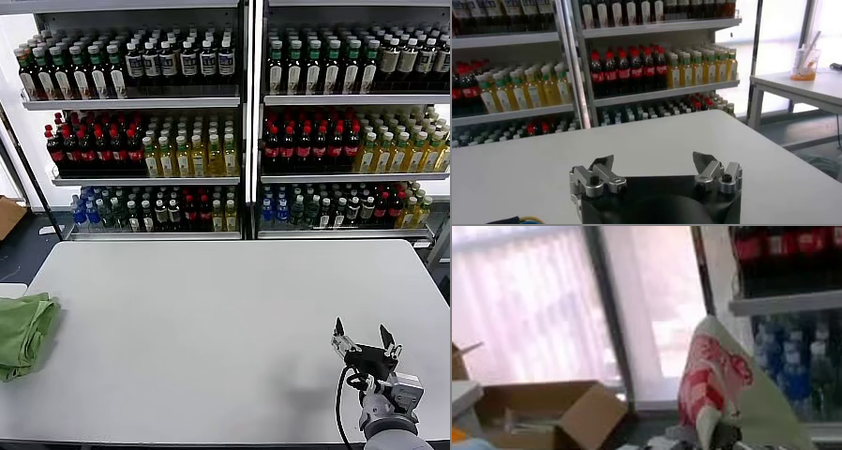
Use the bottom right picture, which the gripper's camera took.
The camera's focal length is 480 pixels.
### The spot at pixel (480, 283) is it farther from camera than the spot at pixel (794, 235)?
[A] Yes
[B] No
[A] Yes

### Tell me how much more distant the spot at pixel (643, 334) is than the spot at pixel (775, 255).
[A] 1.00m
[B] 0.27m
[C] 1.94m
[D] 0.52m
[A] 1.00m

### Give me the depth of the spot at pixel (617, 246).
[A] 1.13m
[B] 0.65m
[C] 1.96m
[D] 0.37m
[C] 1.96m

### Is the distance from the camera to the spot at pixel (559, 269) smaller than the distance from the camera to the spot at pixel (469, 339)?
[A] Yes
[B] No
[A] Yes

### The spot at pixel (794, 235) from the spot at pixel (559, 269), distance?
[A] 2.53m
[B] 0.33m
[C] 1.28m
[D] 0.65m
[C] 1.28m

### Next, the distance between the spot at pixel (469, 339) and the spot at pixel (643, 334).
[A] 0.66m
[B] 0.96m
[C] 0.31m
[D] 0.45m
[B] 0.96m

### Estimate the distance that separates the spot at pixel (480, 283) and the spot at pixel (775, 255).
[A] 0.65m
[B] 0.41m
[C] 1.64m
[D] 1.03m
[C] 1.64m

